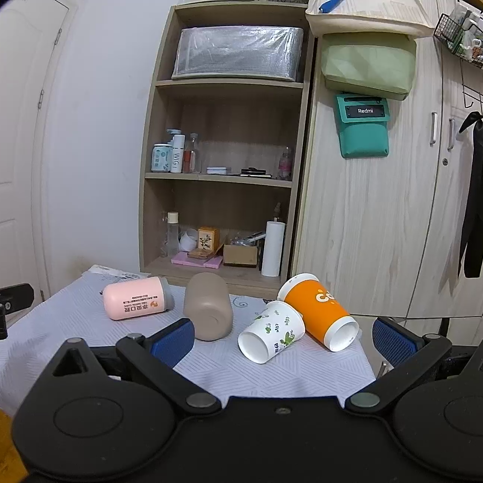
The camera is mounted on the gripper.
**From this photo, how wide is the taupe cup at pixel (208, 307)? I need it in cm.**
Around 7.1 cm across.

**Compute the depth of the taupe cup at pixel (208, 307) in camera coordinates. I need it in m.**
Depth: 0.374 m.

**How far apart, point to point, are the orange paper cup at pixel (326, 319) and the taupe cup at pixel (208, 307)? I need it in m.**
Somewhere around 0.174 m.

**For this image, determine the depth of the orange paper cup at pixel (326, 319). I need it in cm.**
Depth: 40.6 cm.

